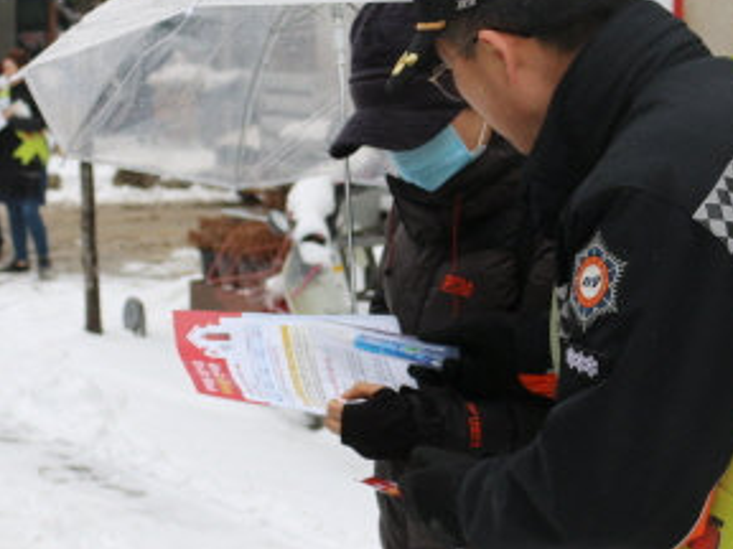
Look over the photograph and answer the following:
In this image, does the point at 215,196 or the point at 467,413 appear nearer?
the point at 467,413

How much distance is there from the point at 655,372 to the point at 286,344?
1.08 meters

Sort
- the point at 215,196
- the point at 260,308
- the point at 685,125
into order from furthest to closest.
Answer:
the point at 215,196 → the point at 260,308 → the point at 685,125

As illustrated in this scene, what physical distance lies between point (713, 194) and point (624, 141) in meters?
0.16

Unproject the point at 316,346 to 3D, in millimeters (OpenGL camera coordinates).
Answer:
(-91, -133, -2613)

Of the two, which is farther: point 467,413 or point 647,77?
point 467,413

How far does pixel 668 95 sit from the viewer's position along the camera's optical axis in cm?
184

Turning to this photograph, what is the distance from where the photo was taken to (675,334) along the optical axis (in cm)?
168

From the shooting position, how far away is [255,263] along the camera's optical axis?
28.8 feet

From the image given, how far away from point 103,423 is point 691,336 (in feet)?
20.8

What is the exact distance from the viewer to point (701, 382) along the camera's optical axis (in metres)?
1.68

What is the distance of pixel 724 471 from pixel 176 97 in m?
3.14

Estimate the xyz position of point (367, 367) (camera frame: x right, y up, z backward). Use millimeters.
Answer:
(2, -171, -2630)

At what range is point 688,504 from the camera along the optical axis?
5.71 feet

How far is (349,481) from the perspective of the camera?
6.86 metres

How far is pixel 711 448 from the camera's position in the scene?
5.62ft

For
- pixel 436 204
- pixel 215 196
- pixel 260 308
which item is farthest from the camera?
pixel 215 196

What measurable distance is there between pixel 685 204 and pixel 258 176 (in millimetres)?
3116

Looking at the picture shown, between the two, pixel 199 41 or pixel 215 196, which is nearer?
pixel 199 41

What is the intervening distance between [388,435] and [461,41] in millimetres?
722

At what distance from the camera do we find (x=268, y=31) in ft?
15.1

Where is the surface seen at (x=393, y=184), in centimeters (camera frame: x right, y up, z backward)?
(6, 19, -297)

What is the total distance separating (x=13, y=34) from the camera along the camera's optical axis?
95.3 feet
